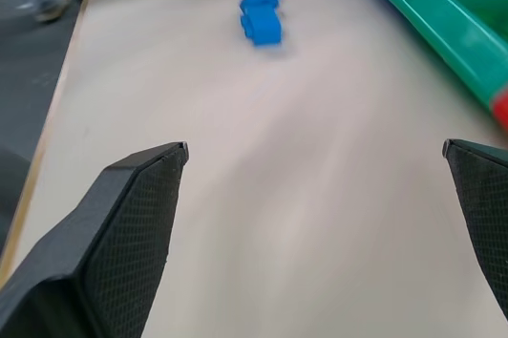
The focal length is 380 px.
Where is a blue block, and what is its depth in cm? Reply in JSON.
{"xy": [260, 20], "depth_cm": 25.8}
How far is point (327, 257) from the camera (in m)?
0.153
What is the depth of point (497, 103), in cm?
18.9
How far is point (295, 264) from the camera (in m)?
0.150
